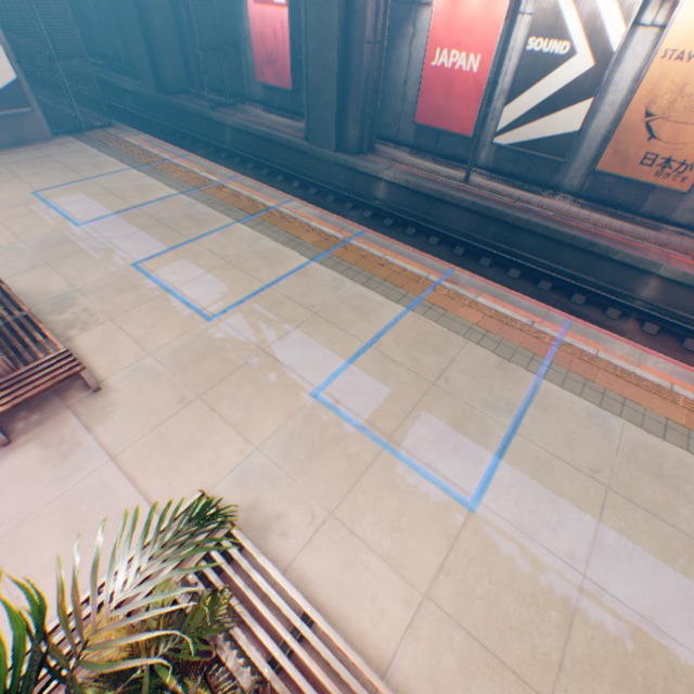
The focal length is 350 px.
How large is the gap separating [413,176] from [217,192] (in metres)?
7.62

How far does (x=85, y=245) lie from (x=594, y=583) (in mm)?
12411

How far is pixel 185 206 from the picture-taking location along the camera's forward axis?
1095cm

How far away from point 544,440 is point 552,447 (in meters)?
0.14

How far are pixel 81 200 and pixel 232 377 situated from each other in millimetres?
9233

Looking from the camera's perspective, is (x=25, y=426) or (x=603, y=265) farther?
(x=603, y=265)

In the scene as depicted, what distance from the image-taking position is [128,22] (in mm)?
19078

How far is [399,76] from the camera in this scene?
14.5 m

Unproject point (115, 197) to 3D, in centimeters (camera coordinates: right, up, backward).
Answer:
(-740, 476, -1109)

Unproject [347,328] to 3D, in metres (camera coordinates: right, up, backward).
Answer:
(0.01, 0.41, -7.46)

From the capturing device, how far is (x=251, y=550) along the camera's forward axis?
3906mm

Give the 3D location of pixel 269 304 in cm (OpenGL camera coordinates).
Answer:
(-176, 97, -787)

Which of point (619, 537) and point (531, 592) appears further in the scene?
point (619, 537)

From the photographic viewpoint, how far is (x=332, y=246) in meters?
9.81

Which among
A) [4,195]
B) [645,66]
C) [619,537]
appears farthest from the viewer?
[4,195]

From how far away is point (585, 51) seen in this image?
10328mm

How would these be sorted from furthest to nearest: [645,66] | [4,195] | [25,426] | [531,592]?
[4,195] → [645,66] → [25,426] → [531,592]

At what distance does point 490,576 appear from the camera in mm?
4398

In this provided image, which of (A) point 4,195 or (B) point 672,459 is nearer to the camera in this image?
(B) point 672,459

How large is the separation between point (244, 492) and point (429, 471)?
2.77 m

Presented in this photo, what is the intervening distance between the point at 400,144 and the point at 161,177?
33.9 ft

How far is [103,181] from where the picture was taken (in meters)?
11.9

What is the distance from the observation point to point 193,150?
18156mm
